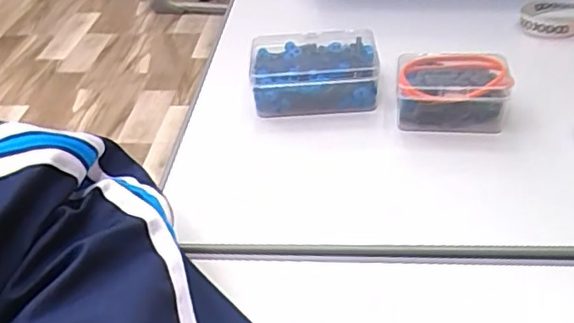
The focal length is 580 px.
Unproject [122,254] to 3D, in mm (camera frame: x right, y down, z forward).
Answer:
(-70, 40, 245)

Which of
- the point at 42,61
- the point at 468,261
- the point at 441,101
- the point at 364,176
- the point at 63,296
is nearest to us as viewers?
the point at 63,296

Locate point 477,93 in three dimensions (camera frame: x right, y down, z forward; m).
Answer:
(0.124, -0.044, 0.376)

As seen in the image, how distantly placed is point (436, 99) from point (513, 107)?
0.06 meters

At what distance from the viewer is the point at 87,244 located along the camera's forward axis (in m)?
0.24

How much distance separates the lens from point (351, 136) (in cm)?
40.0

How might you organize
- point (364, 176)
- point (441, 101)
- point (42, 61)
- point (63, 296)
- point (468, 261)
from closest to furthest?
point (63, 296), point (468, 261), point (441, 101), point (364, 176), point (42, 61)

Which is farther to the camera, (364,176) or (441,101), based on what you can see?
(364,176)

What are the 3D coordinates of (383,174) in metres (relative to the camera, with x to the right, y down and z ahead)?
(0.069, 0.009, 0.414)

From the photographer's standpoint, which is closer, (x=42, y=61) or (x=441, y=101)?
(x=441, y=101)

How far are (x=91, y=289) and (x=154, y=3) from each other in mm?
1944

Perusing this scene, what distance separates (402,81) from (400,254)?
0.13 meters

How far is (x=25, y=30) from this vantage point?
200.6 centimetres

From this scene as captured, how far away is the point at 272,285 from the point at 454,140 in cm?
16.2

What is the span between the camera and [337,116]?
1.383 ft

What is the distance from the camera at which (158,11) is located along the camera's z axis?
204.4 cm

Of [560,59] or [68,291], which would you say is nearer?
[68,291]

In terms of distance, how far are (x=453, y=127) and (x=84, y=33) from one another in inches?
72.74

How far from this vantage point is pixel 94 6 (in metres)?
2.16

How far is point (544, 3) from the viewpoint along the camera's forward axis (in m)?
0.51

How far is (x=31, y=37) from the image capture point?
1.99 m

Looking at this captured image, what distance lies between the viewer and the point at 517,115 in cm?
39.5

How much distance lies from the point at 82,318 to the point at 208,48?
1.53 meters
